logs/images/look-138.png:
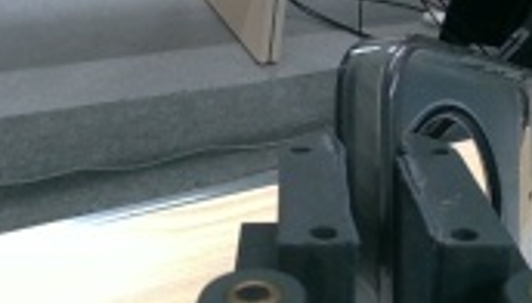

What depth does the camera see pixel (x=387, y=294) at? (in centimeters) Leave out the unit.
10.2

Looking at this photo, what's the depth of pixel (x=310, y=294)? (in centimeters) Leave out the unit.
8.1

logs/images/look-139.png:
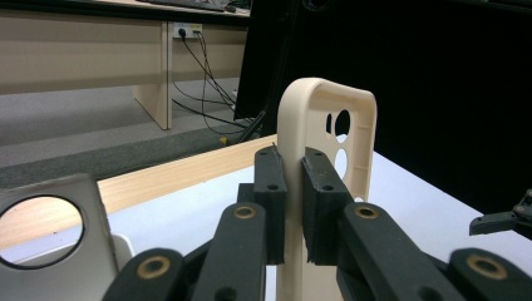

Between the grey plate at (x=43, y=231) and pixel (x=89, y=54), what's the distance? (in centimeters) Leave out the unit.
128.4

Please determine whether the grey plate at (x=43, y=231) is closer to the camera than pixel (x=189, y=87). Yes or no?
yes

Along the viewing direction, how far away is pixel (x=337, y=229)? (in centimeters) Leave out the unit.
7.8

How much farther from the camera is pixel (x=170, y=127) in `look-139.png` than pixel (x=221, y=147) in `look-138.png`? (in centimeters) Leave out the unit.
25.3

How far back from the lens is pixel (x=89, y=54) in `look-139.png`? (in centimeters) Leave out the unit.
133.2

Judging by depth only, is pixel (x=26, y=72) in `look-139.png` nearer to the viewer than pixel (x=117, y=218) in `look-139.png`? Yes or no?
no

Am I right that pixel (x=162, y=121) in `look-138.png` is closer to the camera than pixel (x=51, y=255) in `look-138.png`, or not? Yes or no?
no

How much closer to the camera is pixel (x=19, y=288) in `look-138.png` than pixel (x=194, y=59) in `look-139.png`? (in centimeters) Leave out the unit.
128.6

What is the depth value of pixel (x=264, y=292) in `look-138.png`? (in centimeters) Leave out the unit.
7.5

